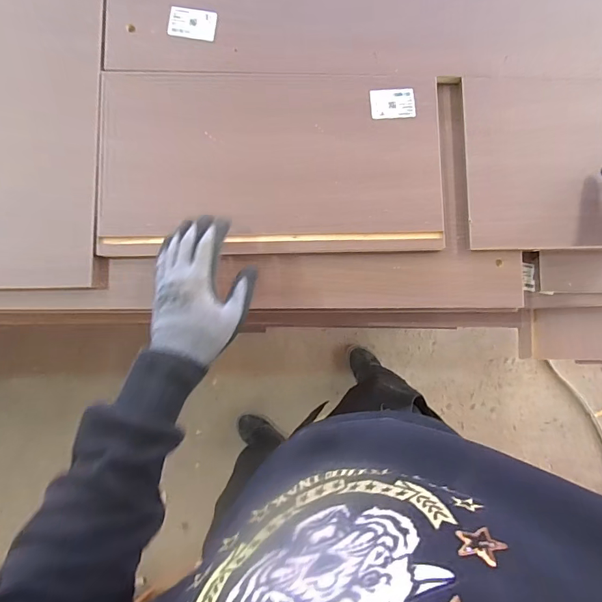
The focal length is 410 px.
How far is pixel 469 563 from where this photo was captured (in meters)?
0.214

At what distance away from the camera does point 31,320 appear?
1.184m

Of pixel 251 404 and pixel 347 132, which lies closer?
pixel 347 132

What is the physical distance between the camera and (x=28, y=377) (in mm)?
1513

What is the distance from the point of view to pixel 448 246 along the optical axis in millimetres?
536

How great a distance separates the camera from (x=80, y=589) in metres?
0.349

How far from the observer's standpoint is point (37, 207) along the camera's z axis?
1.227 meters

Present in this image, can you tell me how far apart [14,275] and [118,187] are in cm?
82.4

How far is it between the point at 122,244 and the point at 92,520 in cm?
32.7

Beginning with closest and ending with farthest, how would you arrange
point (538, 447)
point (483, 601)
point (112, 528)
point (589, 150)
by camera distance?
point (483, 601), point (112, 528), point (589, 150), point (538, 447)

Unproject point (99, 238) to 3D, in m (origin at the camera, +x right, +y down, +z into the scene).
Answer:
(-0.249, -0.083, 0.554)

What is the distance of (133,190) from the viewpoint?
1.819 feet

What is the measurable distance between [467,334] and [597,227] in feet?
3.159

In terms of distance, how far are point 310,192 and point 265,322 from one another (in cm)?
19.0

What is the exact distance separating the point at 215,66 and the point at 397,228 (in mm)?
329

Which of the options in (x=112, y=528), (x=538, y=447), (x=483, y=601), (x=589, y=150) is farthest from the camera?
(x=538, y=447)

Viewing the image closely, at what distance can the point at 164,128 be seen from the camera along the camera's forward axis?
55.1 cm

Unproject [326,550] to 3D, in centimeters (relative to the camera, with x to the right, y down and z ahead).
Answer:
(1.9, 15.9, 27.0)

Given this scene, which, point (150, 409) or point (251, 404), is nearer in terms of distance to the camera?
point (150, 409)

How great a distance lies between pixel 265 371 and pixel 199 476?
1.327 feet

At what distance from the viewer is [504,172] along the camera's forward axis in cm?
55.2

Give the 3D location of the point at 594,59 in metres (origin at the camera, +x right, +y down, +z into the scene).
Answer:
(0.427, -0.352, 0.516)

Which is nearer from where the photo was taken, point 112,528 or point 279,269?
point 112,528
